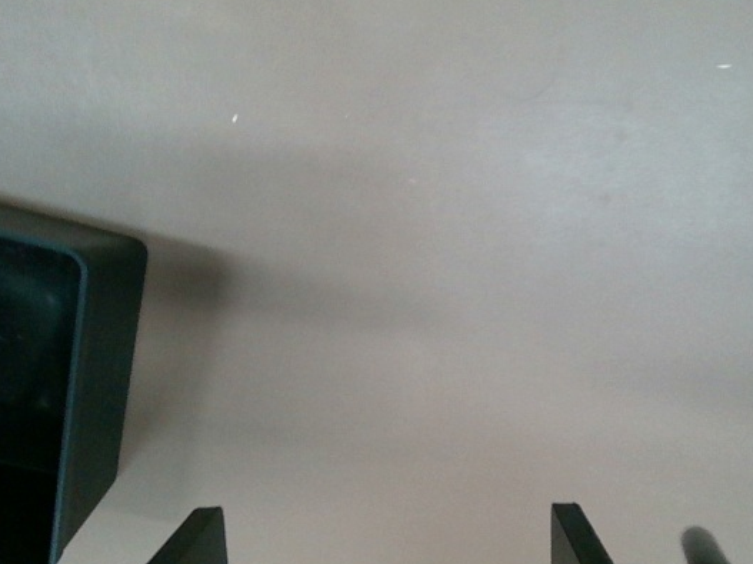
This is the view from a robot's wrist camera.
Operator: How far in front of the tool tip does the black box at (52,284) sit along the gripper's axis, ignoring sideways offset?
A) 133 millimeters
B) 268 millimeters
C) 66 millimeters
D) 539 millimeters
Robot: B) 268 millimeters
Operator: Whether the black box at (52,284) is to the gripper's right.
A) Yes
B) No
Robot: B) No
